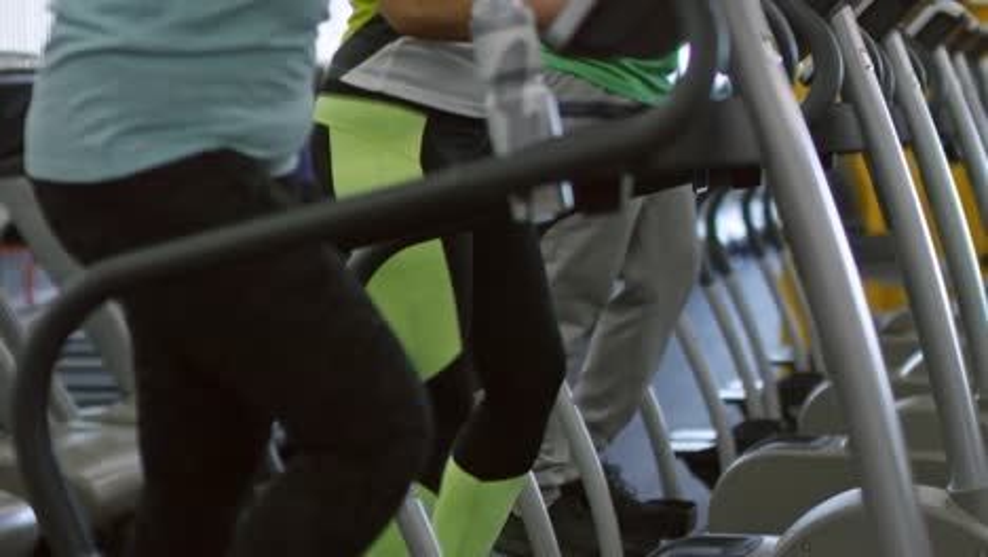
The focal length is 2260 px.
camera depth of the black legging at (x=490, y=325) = 362 centimetres
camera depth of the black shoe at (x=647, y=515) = 499 centimetres
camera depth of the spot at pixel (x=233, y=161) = 309 centimetres
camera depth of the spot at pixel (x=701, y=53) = 286 centimetres
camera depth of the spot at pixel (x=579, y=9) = 293 centimetres
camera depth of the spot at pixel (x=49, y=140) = 313 centimetres
